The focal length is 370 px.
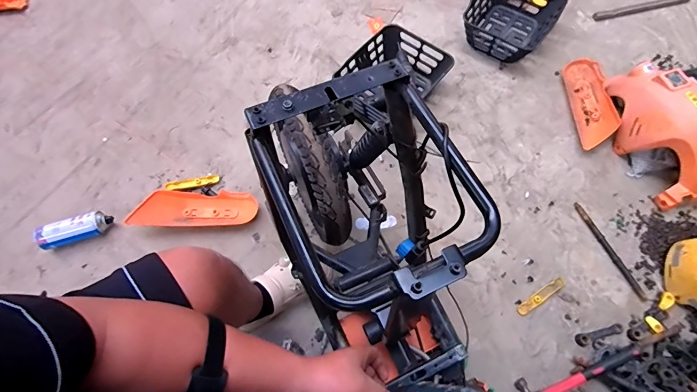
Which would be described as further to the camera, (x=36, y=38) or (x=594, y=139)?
(x=36, y=38)

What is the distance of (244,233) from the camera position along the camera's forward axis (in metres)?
1.098

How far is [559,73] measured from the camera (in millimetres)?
1394

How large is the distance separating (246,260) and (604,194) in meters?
1.125

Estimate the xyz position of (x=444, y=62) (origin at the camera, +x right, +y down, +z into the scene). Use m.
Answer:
(0.331, -0.458, 1.270)

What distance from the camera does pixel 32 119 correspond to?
1273 millimetres

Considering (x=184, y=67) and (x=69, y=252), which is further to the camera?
(x=184, y=67)

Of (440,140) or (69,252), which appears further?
(69,252)

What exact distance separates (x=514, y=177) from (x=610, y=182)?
30.9cm

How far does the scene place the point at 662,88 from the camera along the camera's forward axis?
1.076 metres

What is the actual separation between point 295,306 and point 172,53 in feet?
3.615

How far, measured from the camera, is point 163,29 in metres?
1.477

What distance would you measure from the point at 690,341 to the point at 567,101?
2.651ft

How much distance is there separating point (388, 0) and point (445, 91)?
552mm

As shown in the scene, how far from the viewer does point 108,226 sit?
1.080 m

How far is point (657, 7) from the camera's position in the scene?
5.197ft

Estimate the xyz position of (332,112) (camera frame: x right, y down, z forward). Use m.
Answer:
(-0.021, -0.111, 0.494)

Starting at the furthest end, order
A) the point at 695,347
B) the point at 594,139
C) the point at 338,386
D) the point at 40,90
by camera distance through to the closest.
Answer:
1. the point at 40,90
2. the point at 594,139
3. the point at 695,347
4. the point at 338,386

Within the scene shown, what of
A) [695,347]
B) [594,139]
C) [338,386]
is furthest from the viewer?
[594,139]

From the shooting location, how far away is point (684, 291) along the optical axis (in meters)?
0.998

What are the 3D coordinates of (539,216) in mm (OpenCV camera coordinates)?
(583, 63, 1128)

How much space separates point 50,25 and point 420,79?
1.490 meters

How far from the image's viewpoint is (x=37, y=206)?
3.730 feet
